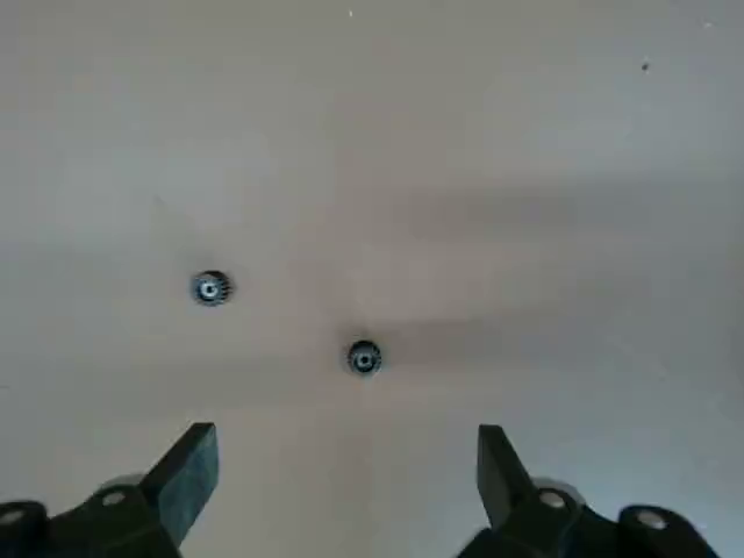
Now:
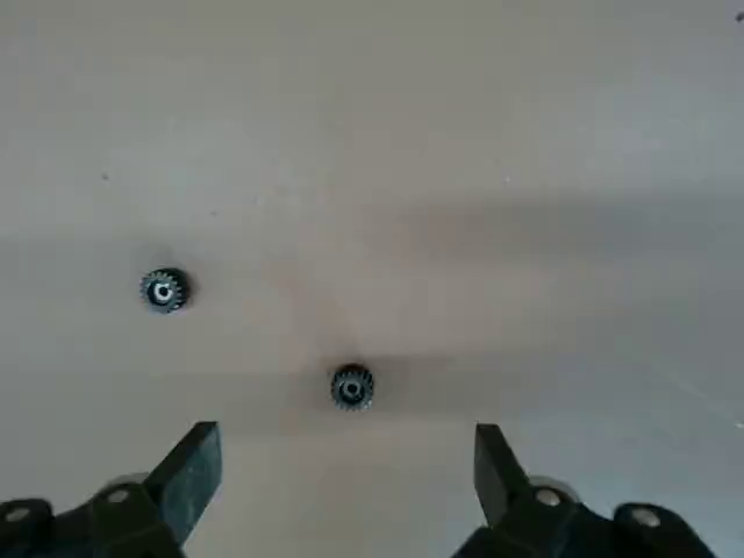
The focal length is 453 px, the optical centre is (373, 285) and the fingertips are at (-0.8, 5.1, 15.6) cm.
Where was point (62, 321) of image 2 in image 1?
[123, 318]
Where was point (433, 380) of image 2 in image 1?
[429, 348]
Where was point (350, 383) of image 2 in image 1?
[363, 355]
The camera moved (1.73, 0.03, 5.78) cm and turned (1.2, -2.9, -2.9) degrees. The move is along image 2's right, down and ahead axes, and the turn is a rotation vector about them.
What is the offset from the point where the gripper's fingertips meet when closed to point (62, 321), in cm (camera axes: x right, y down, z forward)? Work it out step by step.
Match in image 1: (123, 318)
Lens distortion: small
Without the rotation = (123, 318) rotated by (-1.2, 2.9, 2.9) degrees = (150, 315)
Shift in x = 150 - 62 = 88 px
Pixels from centre = 150 - 373 = -223 px
Depth = (focal length * move right - pixels from centre * move ahead) / shift = (453 * 1.73 - (-223) * 5.78) / 88 = (783.69 - (-1288.94)) / 88 = 2072.63 / 88 = 23.6 cm
Right of the camera ≈ -16.5 cm
Down from the camera ≈ 1.9 cm
Offset = (right, down, depth) - fingertips = (-16.5, 1.9, 23.6) - (-0.8, 5.1, 15.6) = (-15.7, -3.2, 8.0) cm
Would the fingertips close on that exact spot? no
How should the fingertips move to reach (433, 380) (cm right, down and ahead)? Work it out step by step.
Match in image 1: (429, 348)
Lens distortion: small, but there's too little parallax to triangulate reliably
Depth by eye ≈ 23.3 cm
Right of the camera = (x - centre x) * depth / focal length = (433 - 373) * 23.3 / 453 = 3.1 cm
Down from the camera = (y - centre y) * depth / focal length = (380 - 285) * 23.3 / 453 = 4.9 cm
Offset = (right, down, depth) - fingertips = (3.1, 4.9, 23.3) - (-0.8, 5.1, 15.6) = (3.9, -0.2, 7.7) cm
Would the fingertips close on that exact spot? no
